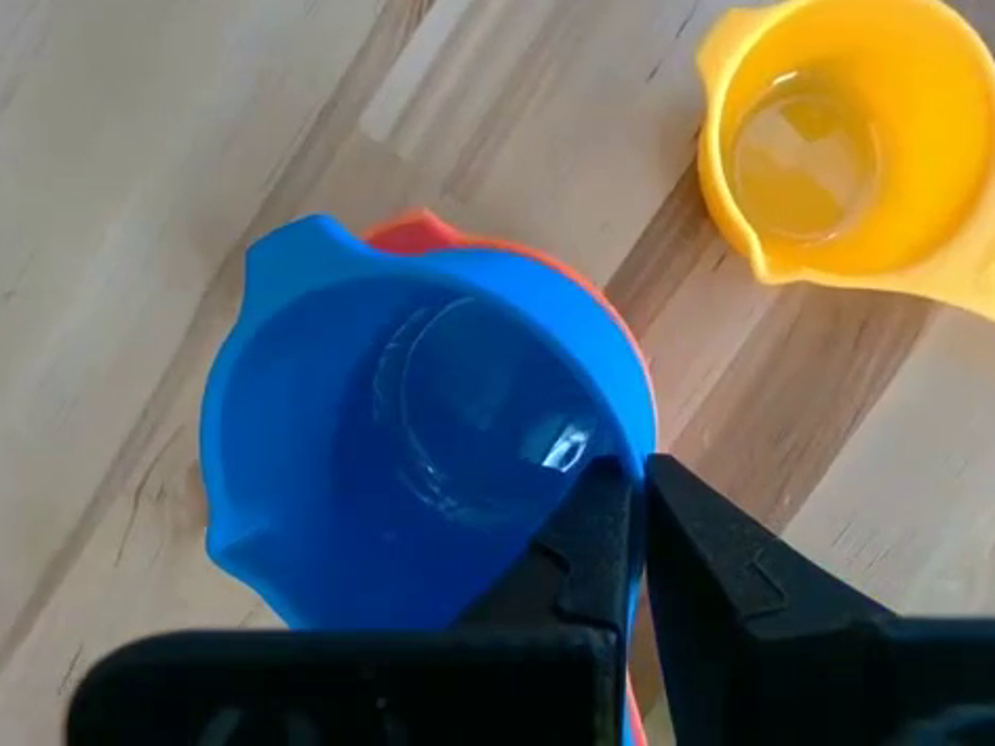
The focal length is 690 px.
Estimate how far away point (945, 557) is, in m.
0.212
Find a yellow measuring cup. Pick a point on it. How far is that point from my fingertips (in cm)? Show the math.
Where the fingertips would meet: pixel (639, 484), depth ≈ 10.9 cm
Yellow measuring cup: pixel (884, 188), depth ≈ 19.5 cm
Forward = object depth - fingertip depth = 19.5 - 10.9 = 8.6 cm
Right of the fingertips ≈ 7.9 cm
Down from the fingertips ≈ -7.0 cm
Total distance = √(forward² + right² + down²) = √(8.6² + 7.9² + (-7.0)²) = 13.6 cm
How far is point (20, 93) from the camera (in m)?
0.199
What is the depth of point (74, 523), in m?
0.210
